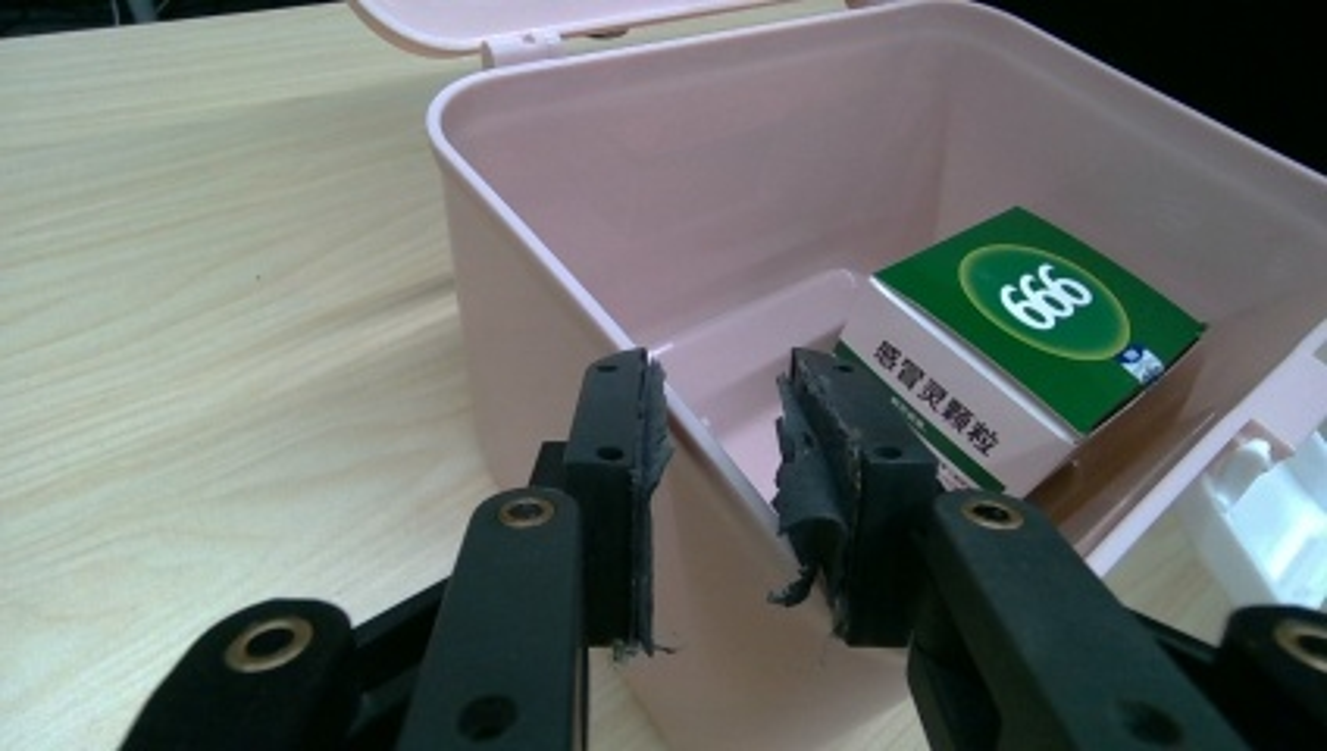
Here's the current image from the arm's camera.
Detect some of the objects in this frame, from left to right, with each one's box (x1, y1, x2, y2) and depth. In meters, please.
1. white plastic object: [429, 3, 1327, 748], 0.249 m
2. green medicine box: [839, 207, 1202, 494], 0.199 m
3. white plastic object: [1177, 325, 1327, 607], 0.136 m

